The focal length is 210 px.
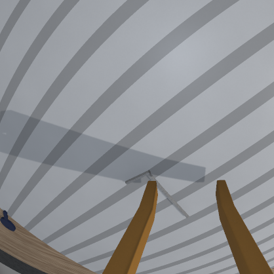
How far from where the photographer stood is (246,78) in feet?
0.351

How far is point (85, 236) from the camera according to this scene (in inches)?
8.58

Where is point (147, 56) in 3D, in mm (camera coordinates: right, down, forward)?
(5, -45, 113)

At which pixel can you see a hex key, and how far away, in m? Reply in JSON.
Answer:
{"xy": [159, 187], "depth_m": 0.155}

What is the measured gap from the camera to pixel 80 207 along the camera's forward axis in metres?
0.191

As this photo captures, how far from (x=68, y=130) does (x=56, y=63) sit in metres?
0.048

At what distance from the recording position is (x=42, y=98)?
0.458 feet

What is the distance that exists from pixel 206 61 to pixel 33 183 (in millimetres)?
185

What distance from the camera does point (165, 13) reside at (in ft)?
0.325

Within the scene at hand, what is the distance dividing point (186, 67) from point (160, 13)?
0.111 feet

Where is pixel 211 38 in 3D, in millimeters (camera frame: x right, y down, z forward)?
(39, -54, 100)

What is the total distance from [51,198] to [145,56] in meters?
0.162

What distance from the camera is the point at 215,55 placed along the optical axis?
0.105 meters

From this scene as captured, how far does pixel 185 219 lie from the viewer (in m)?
0.174

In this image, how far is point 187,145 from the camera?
136mm
